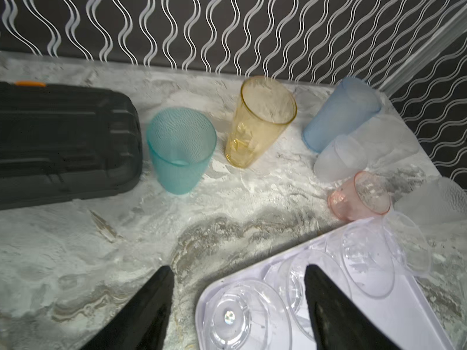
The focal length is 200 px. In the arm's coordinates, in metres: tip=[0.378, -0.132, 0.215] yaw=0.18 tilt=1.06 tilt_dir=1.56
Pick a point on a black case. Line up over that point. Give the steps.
Black case: at (53, 140)
Going straight down, the gripper lands at: (192, 288)
Gap right in the image: about -0.184 m
Gap up in the image: about 0.136 m
Image right, in the arm's axes = (cos(yaw), sin(yaw)) = (cos(0.18), sin(0.18)) = (0.984, 0.179)
Image up, in the arm's axes = (-sin(yaw), cos(yaw)) = (-0.179, 0.984)
Move = gap right * image right + gap up * image up = -0.184 * (0.984, 0.179) + 0.136 * (-0.179, 0.984) = (-0.205, 0.101) m
Target = tip + move = (0.378, -0.132) + (-0.205, 0.101) = (0.173, -0.031) m
Length of the move = sqrt((-0.205)^2 + 0.101^2) = 0.229 m
Lined up before the move (within 0.02 m)? 0.229 >= 0.02, so no
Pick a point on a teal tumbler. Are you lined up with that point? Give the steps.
Teal tumbler: at (181, 136)
Going straight down, the gripper lands at: (192, 288)
Gap right in the image: about -0.045 m
Gap up in the image: about 0.169 m
Image right, in the arm's axes = (cos(yaw), sin(yaw)) = (cos(0.18), sin(0.18)) = (0.984, 0.179)
Image up, in the arm's axes = (-sin(yaw), cos(yaw)) = (-0.179, 0.984)
Move = gap right * image right + gap up * image up = -0.045 * (0.984, 0.179) + 0.169 * (-0.179, 0.984) = (-0.075, 0.158) m
Target = tip + move = (0.378, -0.132) + (-0.075, 0.158) = (0.303, 0.026) m
Length of the move = sqrt((-0.075)^2 + 0.158^2) = 0.175 m
Lined up (within 0.02 m)? 0.175 >= 0.02, so no
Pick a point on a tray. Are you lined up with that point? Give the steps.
Tray: at (401, 314)
Going straight down, the gripper lands at: (192, 288)
Gap right in the image: about 0.346 m
Gap up in the image: about -0.035 m
Image right, in the arm's axes = (cos(yaw), sin(yaw)) = (cos(0.18), sin(0.18)) = (0.984, 0.179)
Image up, in the arm's axes = (-sin(yaw), cos(yaw)) = (-0.179, 0.984)
Move = gap right * image right + gap up * image up = 0.346 * (0.984, 0.179) + (-0.035) * (-0.179, 0.984) = (0.347, 0.027) m
Target = tip + move = (0.378, -0.132) + (0.347, 0.027) = (0.725, -0.105) m
Length of the move = sqrt(0.347^2 + 0.027^2) = 0.348 m
Lined up (within 0.02 m)? 0.348 >= 0.02, so no
